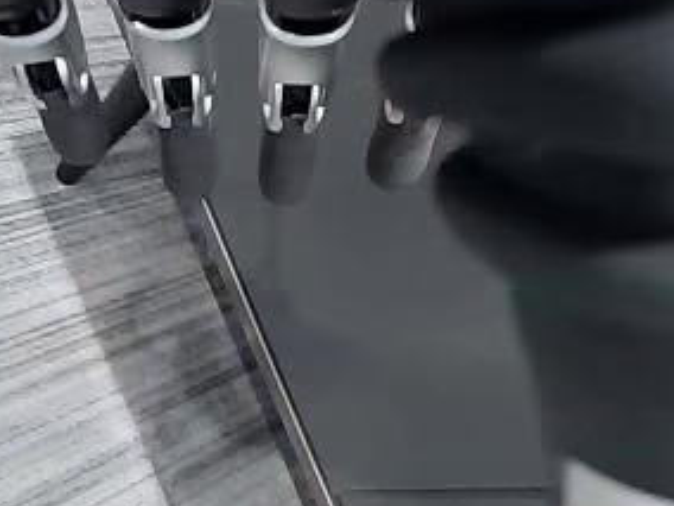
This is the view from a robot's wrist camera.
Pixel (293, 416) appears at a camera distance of 56 cm.
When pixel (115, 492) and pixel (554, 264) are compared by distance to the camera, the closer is pixel (554, 264).
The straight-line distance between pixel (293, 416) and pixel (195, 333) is 20 cm.
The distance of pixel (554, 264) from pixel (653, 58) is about 2 cm.
